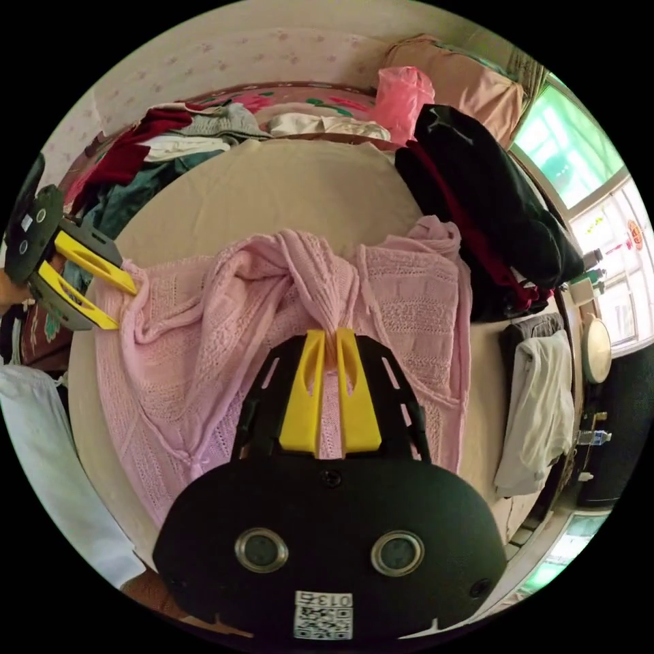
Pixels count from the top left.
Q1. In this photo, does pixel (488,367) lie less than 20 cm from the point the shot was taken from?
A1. Nope.

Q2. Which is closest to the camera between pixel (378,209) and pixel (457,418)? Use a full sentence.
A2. Depth-wise, of pixel (378,209) and pixel (457,418), the nearer is pixel (457,418).

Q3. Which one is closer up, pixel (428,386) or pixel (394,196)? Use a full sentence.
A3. Of pixel (428,386) and pixel (394,196), the lower depth value goes to pixel (428,386).

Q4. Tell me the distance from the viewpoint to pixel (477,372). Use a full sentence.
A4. From the look of it, pixel (477,372) is 25.2 cm from the camera.

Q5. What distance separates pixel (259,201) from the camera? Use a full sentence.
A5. Pixel (259,201) lies at roughly 24.7 cm from the camera.

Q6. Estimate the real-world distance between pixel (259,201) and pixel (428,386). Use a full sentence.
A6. The straight-line distance between pixel (259,201) and pixel (428,386) is 36.3 cm.

